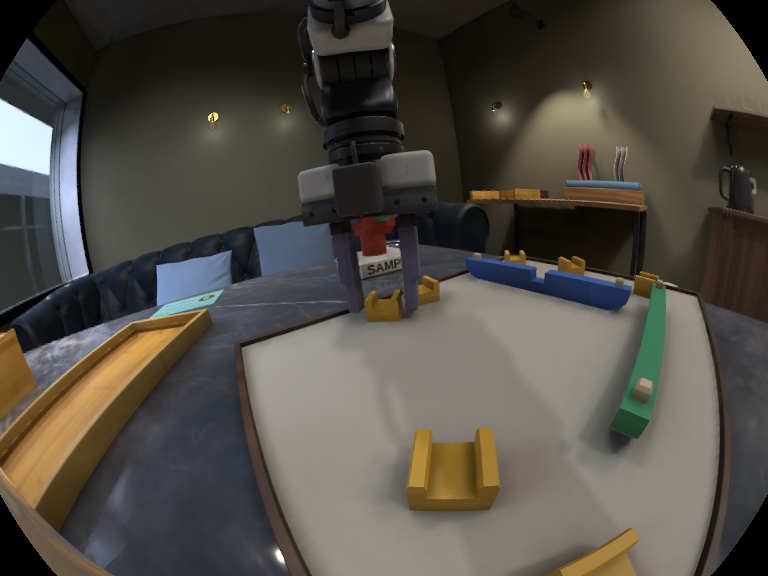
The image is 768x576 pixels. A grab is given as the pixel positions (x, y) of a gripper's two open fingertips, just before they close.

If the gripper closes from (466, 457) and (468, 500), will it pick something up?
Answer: No

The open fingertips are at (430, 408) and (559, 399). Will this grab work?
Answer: No

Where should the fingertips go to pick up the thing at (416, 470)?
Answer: [[383, 475], [518, 473]]

